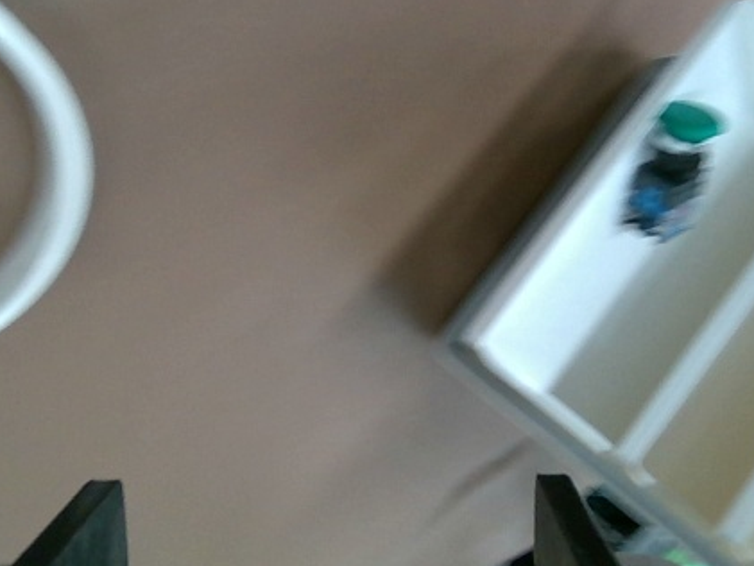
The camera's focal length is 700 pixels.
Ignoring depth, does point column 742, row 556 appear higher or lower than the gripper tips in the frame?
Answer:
lower
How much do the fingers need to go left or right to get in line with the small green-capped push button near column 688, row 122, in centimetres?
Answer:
right: 23 centimetres
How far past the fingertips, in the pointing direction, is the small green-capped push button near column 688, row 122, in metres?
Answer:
around 0.33 metres
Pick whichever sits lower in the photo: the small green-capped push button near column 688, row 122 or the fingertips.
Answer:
the fingertips
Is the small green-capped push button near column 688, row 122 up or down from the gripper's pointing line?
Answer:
up
